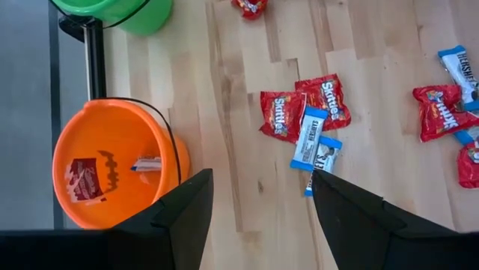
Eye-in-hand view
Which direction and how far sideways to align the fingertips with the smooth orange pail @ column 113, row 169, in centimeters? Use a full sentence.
For the fingers to line up with the smooth orange pail @ column 113, row 169, the hand should shift 22.1 centimeters to the left.
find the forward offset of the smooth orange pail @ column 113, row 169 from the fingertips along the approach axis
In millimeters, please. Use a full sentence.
The approach depth from the fingertips to the smooth orange pail @ column 113, row 169 is about 256 millimeters.
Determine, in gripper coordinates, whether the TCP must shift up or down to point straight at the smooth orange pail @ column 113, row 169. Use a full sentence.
In the end effector's frame, pointing straight at the smooth orange pail @ column 113, row 169 requires the gripper to move down.
